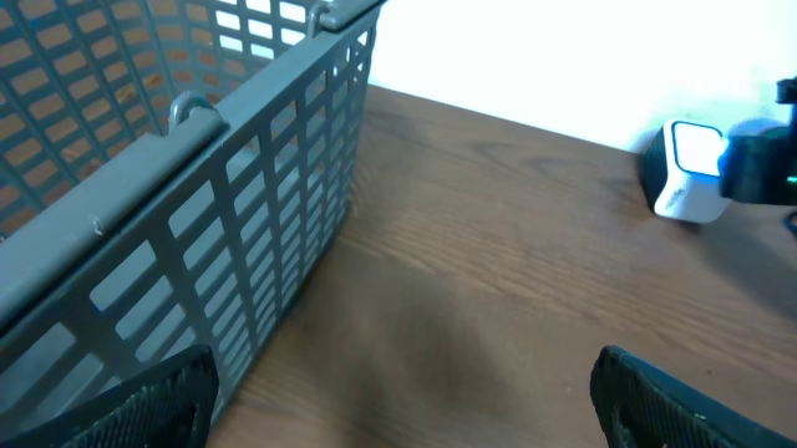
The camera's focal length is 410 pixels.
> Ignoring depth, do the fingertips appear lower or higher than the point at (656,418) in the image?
In the image, the fingertips appear higher than the point at (656,418).
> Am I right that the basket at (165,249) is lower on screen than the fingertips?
No.
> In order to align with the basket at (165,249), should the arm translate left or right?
Confirmed: left.
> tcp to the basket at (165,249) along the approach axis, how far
I'd say 6.1 cm.
